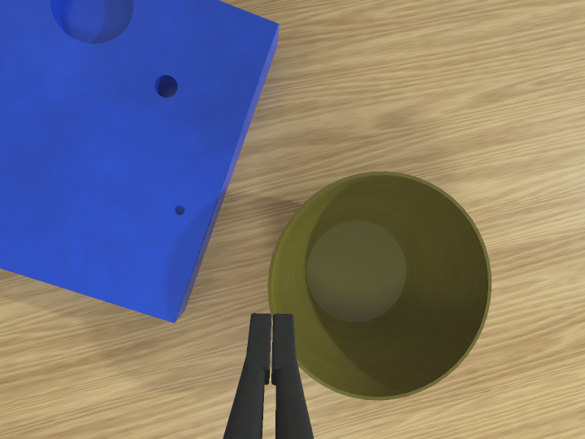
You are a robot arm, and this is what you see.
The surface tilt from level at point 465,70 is 0°.
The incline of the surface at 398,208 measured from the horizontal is 59°.
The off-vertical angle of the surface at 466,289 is 17°.
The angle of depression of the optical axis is 85°.
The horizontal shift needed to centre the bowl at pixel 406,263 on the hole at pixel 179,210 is 117 millimetres.
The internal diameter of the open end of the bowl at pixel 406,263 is 116 millimetres.
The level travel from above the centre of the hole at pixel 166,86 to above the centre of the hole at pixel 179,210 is 71 millimetres.
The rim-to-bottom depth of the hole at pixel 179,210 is 4 millimetres.
